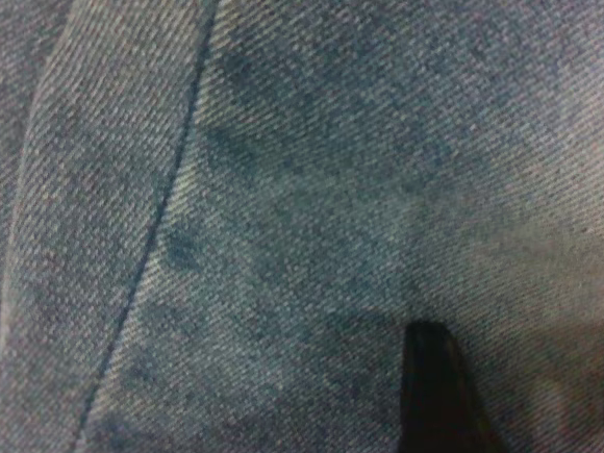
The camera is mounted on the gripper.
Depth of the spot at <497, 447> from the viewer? 85 mm
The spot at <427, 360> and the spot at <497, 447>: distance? 24 mm
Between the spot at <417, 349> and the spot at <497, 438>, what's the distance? 29 mm
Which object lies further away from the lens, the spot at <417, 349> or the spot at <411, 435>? the spot at <417, 349>
